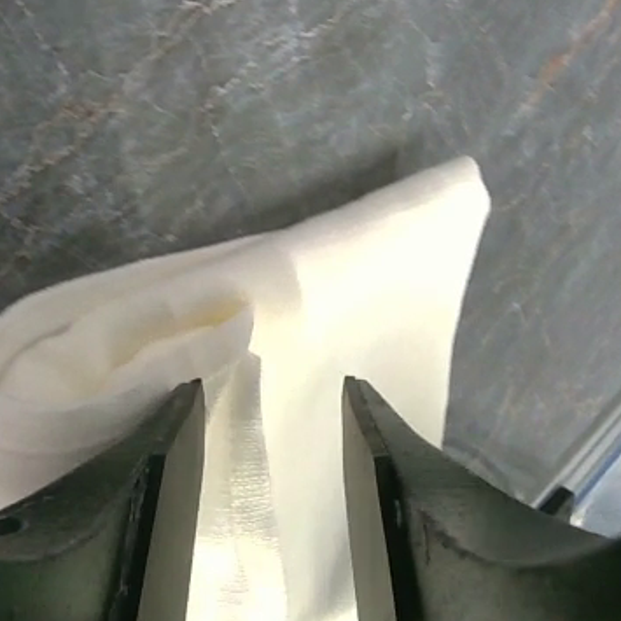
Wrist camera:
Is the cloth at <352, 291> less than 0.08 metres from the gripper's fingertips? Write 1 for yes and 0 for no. 1
